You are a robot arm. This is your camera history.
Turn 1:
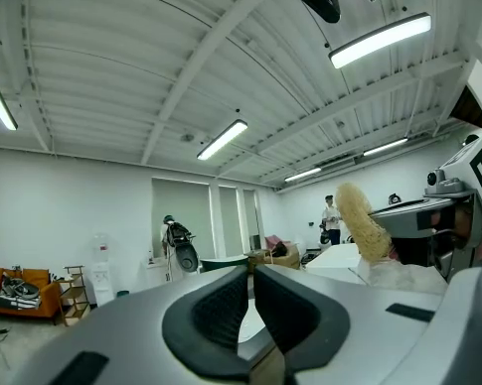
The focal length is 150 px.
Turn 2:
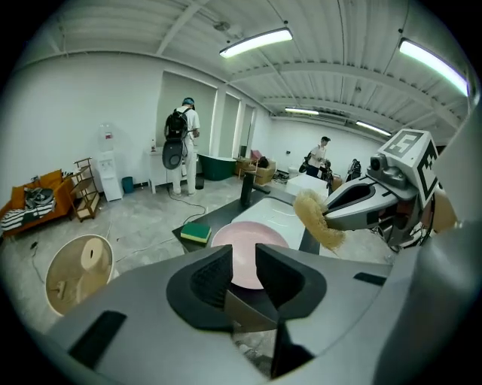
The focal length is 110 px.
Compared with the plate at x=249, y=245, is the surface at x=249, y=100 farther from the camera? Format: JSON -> {"estimate": true}
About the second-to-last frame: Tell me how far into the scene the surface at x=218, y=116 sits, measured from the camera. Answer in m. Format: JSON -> {"estimate_m": 2.05}
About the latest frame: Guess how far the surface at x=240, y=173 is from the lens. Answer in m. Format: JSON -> {"estimate_m": 3.30}
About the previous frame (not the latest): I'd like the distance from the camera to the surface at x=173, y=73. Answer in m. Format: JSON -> {"estimate_m": 1.24}
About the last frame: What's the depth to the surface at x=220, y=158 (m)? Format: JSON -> {"estimate_m": 3.08}
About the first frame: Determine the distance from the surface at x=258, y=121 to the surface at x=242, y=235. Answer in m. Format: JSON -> {"estimate_m": 3.28}
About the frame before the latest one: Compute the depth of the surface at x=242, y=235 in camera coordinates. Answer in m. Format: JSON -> {"estimate_m": 4.45}
